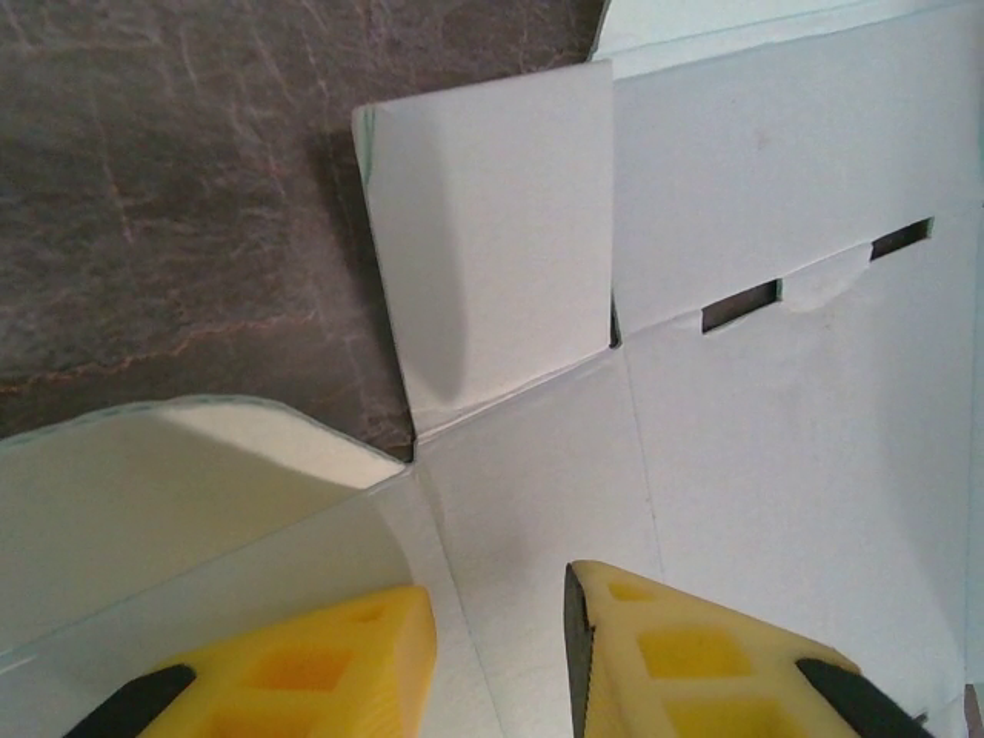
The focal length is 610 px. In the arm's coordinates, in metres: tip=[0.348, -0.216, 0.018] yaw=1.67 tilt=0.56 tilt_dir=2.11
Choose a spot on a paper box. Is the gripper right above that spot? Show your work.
Paper box: at (771, 452)
Spot straight below the gripper: (476, 578)
Error right in the image ≈ 0.066 m
Error up in the image ≈ 0.009 m
Image right, in the arm's axes = (cos(yaw), sin(yaw)) = (cos(1.67), sin(1.67)) = (-0.099, 0.995)
Image up, in the arm's axes = (-sin(yaw), cos(yaw)) = (-0.995, -0.099)
Move = error right × image right + error up × image up = 0.066 × (-0.099, 0.995) + 0.009 × (-0.995, -0.099) = (-0.015, 0.065) m
Target = tip + move = (0.348, -0.216) + (-0.015, 0.065) = (0.333, -0.151) m
Distance to move = √((-0.015)² + 0.065²) = 0.067 m
Lined up (within 0.02 m)? 0.067 ≥ 0.02, so no
